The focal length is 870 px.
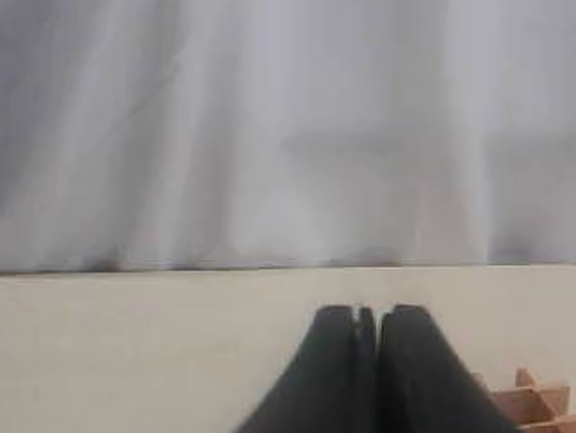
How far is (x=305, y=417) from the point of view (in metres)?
0.085

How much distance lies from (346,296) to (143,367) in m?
0.170

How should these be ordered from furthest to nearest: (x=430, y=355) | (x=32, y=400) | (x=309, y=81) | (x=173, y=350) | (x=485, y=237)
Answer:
(x=485, y=237) > (x=309, y=81) > (x=173, y=350) > (x=32, y=400) > (x=430, y=355)

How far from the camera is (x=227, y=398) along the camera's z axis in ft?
1.801

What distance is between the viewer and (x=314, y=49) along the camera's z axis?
653 millimetres

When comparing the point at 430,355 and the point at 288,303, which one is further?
the point at 288,303

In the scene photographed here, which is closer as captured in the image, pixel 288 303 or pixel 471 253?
pixel 288 303

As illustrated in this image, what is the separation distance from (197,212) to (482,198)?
23.1 centimetres

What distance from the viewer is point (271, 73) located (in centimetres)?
65.6

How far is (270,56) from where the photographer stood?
650 millimetres

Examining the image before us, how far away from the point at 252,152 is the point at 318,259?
0.109m

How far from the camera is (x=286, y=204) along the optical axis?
70.1cm

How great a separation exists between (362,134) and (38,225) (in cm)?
25.4

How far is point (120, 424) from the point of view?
52.4cm

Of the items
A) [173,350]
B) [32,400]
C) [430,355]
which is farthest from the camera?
[173,350]

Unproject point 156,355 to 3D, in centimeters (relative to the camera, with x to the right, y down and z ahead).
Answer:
(-8.5, 9.1, 59.5)

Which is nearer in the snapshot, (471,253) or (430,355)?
(430,355)

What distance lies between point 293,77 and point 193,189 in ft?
0.382

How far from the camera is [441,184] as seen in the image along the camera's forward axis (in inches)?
27.73

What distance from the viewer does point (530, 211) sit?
72.8 cm

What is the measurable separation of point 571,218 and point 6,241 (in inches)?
17.83

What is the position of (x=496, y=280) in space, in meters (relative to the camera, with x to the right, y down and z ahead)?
(0.171, 0.053, 0.708)

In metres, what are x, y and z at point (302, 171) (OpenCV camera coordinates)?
(0.011, -0.035, 0.692)
